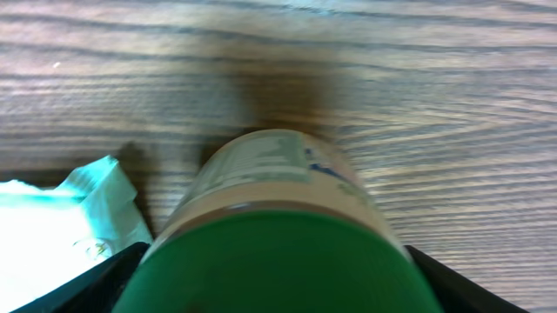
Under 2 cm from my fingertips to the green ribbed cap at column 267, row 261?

no

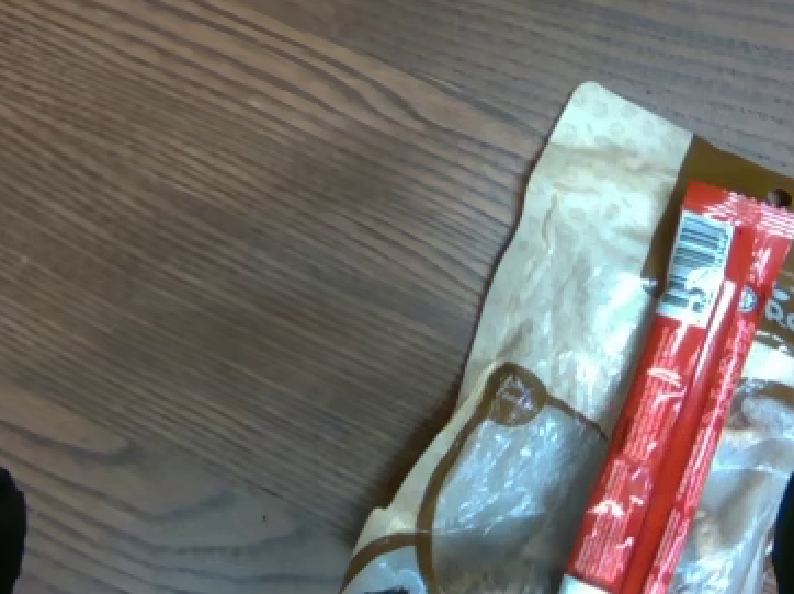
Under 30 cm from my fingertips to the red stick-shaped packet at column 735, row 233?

yes

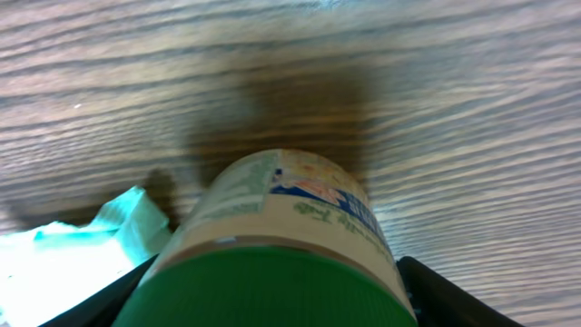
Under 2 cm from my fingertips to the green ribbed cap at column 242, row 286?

no

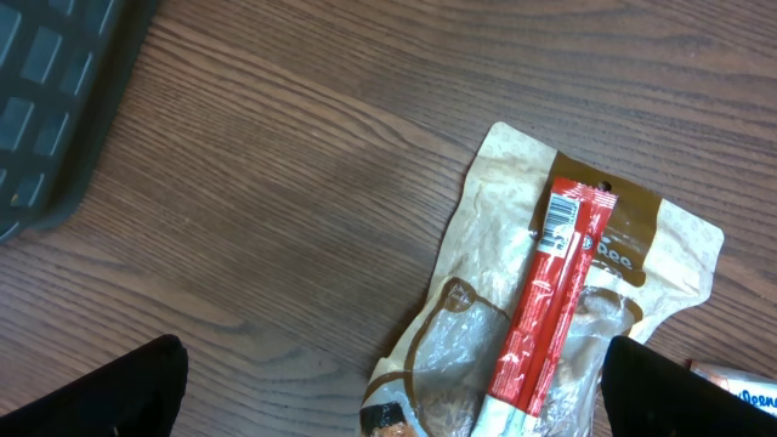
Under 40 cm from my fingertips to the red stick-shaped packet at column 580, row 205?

yes

